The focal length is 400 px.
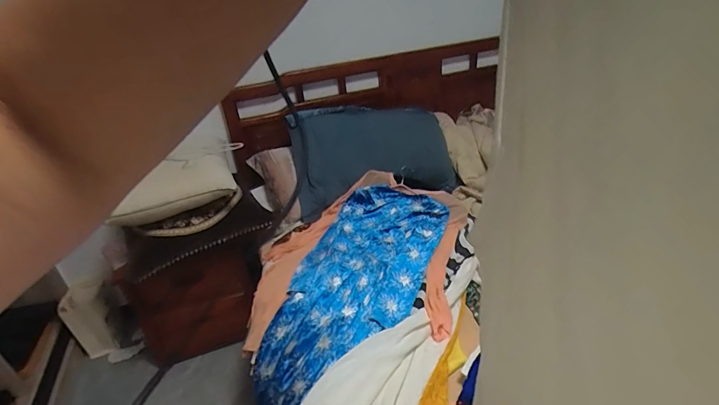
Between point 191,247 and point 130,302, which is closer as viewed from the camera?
point 191,247

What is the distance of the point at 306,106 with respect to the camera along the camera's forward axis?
182.1 centimetres

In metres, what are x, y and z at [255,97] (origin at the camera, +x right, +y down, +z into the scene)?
(-0.448, -0.454, 1.729)

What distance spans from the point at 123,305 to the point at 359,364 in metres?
1.334

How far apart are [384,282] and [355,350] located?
9.88 inches

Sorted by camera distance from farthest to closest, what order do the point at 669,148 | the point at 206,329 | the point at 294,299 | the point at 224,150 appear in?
1. the point at 206,329
2. the point at 224,150
3. the point at 294,299
4. the point at 669,148

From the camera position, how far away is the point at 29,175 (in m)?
0.184

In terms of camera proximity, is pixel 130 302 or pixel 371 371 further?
pixel 130 302

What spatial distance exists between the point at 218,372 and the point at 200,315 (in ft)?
0.856

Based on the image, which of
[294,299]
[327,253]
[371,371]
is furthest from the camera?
[327,253]

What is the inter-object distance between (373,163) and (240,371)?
1.032 meters

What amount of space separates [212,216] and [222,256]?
18.7 centimetres

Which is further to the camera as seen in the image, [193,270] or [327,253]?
[193,270]

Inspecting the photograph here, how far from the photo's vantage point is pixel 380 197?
5.128ft

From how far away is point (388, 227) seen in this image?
143.8 cm

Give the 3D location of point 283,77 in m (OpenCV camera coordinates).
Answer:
(-0.321, -0.530, 1.697)

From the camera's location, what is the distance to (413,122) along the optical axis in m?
1.655

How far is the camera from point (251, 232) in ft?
5.105

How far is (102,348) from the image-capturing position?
5.954ft

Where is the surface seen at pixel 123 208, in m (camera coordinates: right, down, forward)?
(-0.764, 0.020, 1.299)

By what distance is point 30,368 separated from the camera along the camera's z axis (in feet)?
5.634

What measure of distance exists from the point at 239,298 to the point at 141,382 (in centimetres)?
56.3

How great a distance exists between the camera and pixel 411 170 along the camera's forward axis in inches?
65.12
